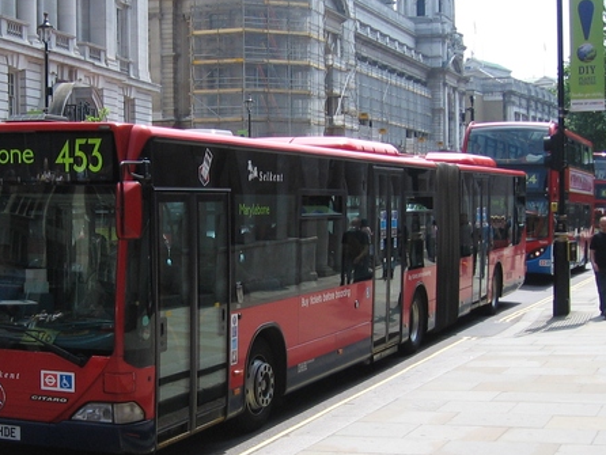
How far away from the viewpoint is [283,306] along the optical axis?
1116 cm

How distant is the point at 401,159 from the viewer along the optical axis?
1624 centimetres

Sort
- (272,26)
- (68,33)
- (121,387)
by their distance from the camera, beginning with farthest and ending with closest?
(272,26) → (68,33) → (121,387)

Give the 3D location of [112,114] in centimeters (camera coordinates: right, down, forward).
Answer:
(-974, -575, 5571)

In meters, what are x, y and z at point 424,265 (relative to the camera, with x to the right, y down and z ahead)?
(1.90, 0.60, 17.25)

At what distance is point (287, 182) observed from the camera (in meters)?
11.5

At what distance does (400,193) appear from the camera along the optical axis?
1591cm

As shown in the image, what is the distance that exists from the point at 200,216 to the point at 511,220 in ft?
51.2

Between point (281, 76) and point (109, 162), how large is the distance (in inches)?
2520

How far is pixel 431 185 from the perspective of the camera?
17.8 m

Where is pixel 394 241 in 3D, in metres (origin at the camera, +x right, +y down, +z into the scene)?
(1.29, 0.19, 15.47)

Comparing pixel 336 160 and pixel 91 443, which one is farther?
pixel 336 160

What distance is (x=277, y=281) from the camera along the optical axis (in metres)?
11.1

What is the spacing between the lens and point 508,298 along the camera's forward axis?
28063 mm

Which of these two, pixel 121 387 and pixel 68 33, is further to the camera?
pixel 68 33

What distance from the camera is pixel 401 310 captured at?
1595 centimetres

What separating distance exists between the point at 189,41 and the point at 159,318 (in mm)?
69531

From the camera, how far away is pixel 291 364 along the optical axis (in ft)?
37.7

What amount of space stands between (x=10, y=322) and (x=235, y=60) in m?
62.2

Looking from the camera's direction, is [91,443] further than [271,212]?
No

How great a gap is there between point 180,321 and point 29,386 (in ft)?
4.39

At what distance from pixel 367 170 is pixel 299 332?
3.42 metres

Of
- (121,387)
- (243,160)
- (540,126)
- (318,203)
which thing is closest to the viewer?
(121,387)
